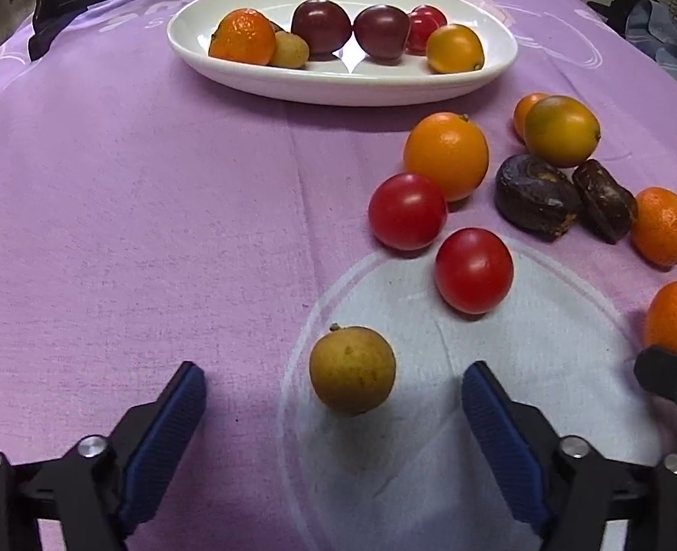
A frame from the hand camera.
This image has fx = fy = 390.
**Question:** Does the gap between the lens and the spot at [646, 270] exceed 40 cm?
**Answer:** no

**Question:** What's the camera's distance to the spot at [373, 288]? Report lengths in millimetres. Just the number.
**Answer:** 145

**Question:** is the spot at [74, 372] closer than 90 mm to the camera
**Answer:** no

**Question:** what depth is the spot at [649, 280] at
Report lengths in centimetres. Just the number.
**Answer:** 15

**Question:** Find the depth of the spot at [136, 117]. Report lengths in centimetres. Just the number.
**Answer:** 20

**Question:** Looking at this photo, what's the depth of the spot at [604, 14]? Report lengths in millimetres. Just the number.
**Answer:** 803

